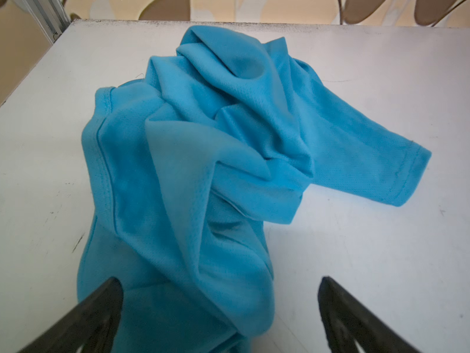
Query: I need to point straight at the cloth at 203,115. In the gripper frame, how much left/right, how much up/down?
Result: 1.0 cm left; 6.3 cm up
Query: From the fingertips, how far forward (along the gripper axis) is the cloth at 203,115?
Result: 6.6 cm
